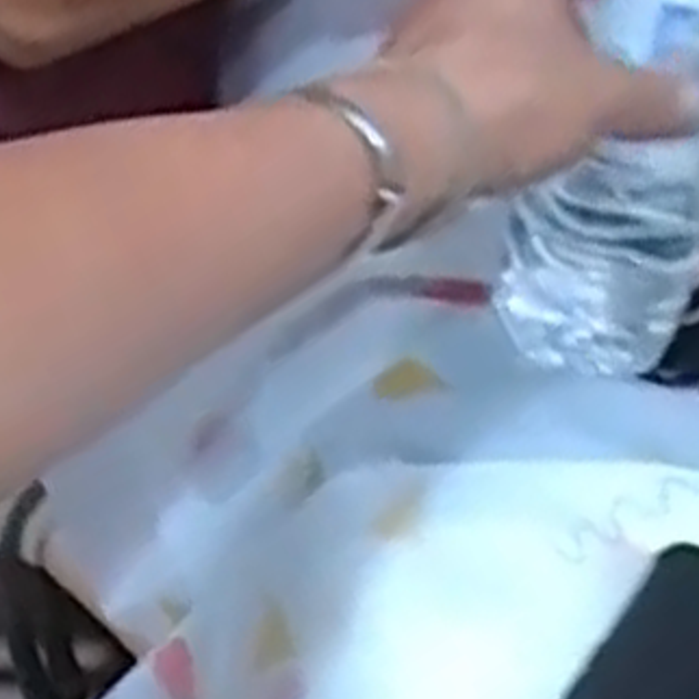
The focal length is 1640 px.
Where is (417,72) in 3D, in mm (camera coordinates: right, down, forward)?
(18, -76, 460)

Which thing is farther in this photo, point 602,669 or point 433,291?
point 433,291

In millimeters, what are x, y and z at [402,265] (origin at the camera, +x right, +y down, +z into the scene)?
(20, -31, 623)

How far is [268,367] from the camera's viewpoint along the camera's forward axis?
0.639m

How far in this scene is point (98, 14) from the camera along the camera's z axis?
0.673 metres

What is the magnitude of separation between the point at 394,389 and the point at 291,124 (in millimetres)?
187

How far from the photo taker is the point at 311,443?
1.905 feet

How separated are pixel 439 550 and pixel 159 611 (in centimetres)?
14.7

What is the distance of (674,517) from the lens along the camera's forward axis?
1.745 feet

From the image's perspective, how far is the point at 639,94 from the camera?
50.6cm

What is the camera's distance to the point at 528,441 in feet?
1.838

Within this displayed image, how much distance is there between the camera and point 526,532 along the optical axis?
52.3cm

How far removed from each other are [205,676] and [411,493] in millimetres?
106

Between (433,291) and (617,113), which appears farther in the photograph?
(433,291)

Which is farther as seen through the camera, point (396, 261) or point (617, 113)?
point (396, 261)

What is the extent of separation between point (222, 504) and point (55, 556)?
161 millimetres

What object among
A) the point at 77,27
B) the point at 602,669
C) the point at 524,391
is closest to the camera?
the point at 602,669

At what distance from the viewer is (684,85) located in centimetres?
52.2

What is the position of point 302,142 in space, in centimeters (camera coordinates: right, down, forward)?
(-1.2, -5.0, 40.5)

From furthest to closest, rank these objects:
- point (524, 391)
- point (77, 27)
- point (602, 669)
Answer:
point (77, 27) > point (524, 391) > point (602, 669)

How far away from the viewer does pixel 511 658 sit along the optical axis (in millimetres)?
491

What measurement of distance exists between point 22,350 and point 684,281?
12.95 inches
